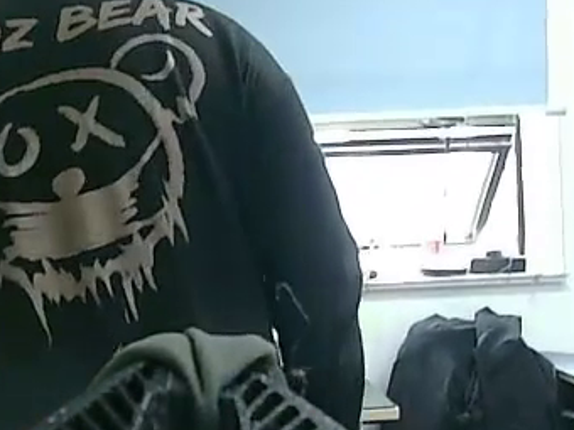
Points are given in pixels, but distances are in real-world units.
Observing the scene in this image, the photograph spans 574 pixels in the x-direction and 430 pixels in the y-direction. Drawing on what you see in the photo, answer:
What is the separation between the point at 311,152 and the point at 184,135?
0.406 feet

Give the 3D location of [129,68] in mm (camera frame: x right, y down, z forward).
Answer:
(-138, -128, 665)

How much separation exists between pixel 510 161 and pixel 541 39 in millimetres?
417

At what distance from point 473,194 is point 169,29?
2.097 m

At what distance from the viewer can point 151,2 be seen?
2.338 feet

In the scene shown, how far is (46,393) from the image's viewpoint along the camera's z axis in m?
0.635

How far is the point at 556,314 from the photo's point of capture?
8.819 ft

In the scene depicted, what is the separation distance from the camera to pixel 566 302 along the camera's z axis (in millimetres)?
2692

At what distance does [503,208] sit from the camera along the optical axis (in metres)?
2.675

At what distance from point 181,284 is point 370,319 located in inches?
79.97

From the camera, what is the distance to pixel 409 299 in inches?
103.74

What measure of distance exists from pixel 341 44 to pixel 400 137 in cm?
36.8

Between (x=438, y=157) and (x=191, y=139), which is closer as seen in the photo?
(x=191, y=139)

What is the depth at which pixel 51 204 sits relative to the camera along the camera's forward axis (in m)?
0.643

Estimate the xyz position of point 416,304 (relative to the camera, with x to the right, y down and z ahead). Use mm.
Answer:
(444, 309, 2637)

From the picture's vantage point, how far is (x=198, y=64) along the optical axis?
2.221ft

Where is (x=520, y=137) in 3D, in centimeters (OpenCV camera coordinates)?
(79.5, -26.2, 268.2)

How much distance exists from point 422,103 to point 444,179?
26.7cm

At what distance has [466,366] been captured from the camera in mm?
2387

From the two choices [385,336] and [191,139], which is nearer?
[191,139]

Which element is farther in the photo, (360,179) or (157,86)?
(360,179)
